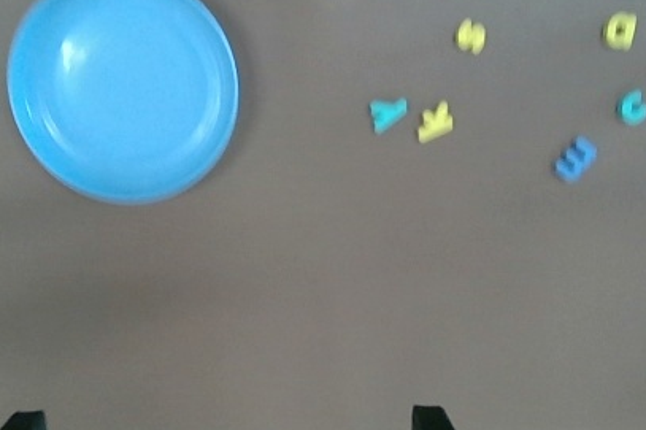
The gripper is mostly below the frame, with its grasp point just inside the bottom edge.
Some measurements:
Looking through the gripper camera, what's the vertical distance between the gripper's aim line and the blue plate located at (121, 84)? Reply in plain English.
According to the wrist camera, the blue plate sits relative to the claw's center line at 5 inches up.

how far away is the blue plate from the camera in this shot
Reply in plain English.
The depth at the blue plate is 21 inches.

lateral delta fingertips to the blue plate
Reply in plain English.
With respect to the gripper tips, the lateral displacement of the blue plate is 5 inches left.

